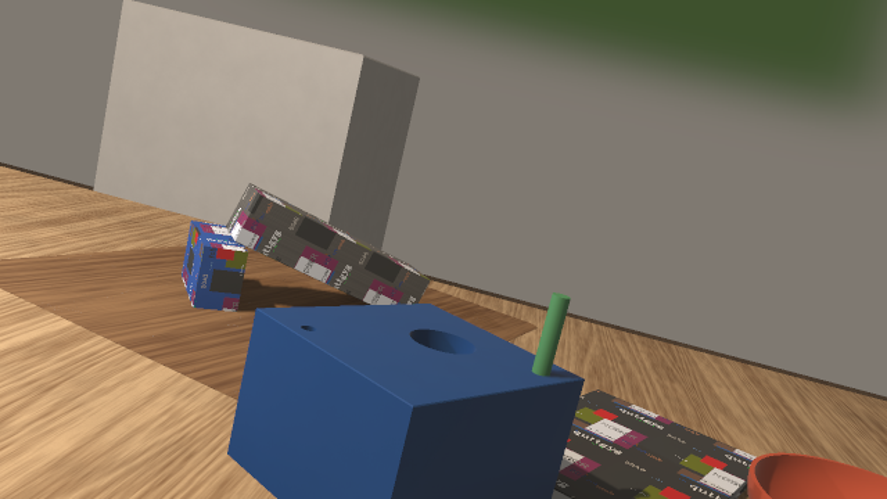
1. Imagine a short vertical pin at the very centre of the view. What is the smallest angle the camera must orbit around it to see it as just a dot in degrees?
80
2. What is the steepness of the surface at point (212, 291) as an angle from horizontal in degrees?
90
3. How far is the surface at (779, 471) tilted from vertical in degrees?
18
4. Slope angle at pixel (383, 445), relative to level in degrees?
90
